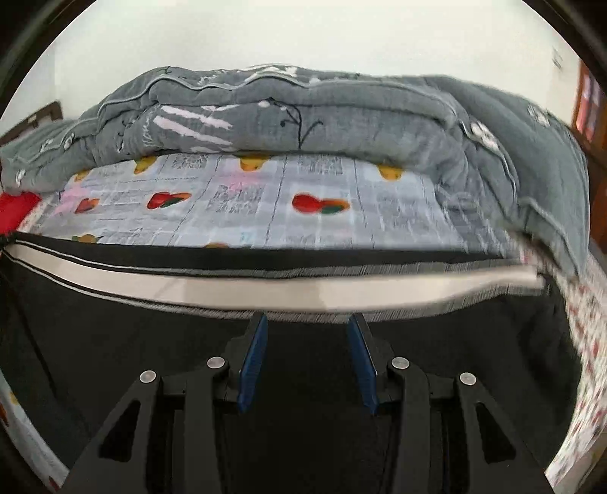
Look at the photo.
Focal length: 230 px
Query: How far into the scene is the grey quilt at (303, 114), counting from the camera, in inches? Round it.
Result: Maybe 13in.
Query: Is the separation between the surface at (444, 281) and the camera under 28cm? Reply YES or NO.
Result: YES
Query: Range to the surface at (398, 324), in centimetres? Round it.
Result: About 17cm from the camera.
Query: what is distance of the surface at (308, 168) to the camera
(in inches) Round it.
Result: Looks like 15in.
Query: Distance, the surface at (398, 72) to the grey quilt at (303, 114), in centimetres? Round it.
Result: roughly 43cm
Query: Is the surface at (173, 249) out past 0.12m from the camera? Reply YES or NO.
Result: YES
